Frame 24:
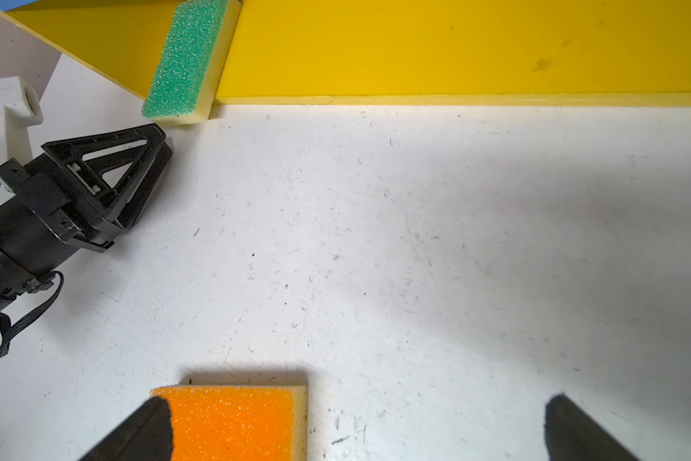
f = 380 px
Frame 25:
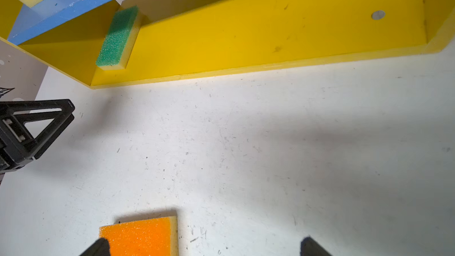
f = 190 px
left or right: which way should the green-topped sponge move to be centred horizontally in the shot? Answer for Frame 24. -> right
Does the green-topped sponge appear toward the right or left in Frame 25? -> left
